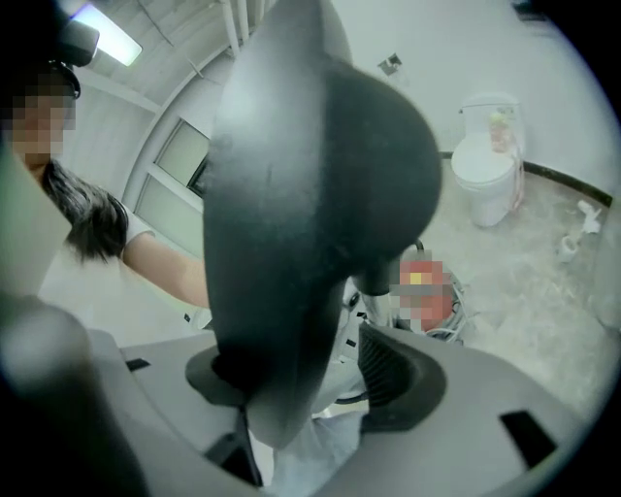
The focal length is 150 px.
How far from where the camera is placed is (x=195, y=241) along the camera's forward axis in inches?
81.72

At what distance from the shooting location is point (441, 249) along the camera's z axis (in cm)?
76.8

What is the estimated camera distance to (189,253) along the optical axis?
2.14 metres

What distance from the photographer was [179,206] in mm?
1763

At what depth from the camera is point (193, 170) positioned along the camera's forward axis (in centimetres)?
163.2

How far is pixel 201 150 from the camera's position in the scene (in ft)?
5.07

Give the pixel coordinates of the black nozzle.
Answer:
(310, 215)
